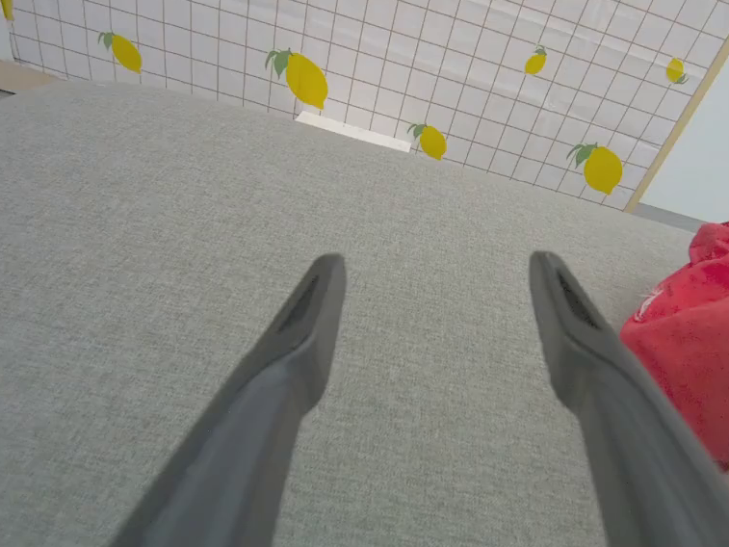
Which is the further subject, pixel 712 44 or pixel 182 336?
pixel 712 44

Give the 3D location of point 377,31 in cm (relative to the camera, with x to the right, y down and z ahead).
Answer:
(2.0, -41.2, 76.9)

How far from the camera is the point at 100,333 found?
0.671 ft

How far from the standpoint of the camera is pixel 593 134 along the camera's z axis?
0.81 metres

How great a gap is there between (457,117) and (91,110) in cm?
63.8

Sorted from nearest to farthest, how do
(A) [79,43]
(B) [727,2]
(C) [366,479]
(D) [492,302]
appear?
(C) [366,479] < (D) [492,302] < (B) [727,2] < (A) [79,43]

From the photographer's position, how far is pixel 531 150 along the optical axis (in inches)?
33.59

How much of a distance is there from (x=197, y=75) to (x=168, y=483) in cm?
95.0

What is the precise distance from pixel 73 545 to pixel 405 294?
0.16m

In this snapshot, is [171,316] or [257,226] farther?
[257,226]

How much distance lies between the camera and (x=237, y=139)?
34.7 cm

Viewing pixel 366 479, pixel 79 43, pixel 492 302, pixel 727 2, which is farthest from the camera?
pixel 79 43

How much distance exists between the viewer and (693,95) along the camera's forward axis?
2.405 feet

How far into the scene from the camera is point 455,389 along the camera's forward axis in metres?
0.21

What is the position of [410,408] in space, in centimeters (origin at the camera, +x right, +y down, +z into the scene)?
(1.9, 5.6, 19.9)

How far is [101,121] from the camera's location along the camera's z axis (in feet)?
1.10

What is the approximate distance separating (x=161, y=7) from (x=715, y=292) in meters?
0.92

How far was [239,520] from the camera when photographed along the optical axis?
66 millimetres

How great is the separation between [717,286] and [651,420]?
0.696ft

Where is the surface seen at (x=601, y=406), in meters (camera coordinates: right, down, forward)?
(0.036, 0.020, 0.069)

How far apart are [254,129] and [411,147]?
571 mm

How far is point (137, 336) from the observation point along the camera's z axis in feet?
0.68

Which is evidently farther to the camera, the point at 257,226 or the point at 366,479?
the point at 257,226
